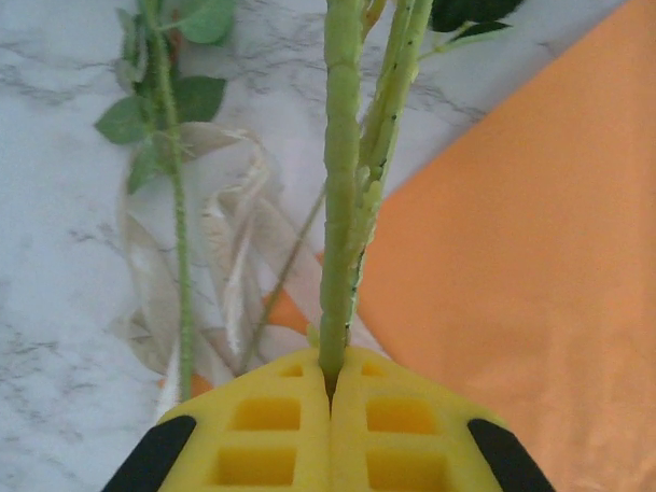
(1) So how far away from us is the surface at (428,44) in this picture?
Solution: ~232 mm
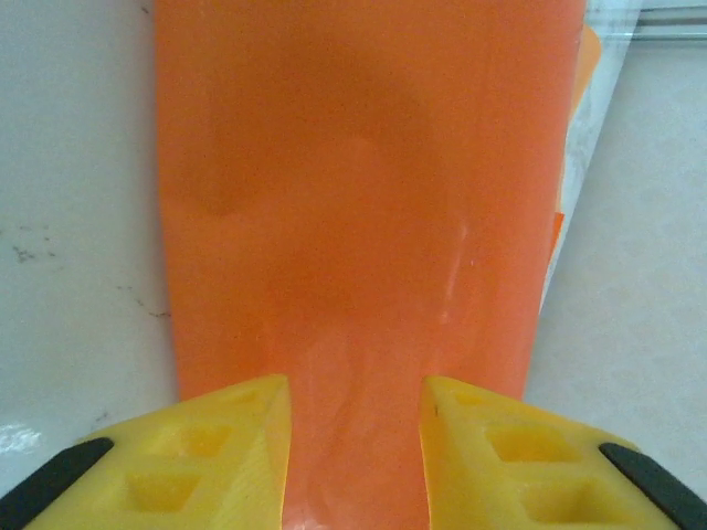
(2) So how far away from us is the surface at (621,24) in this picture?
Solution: ~451 mm
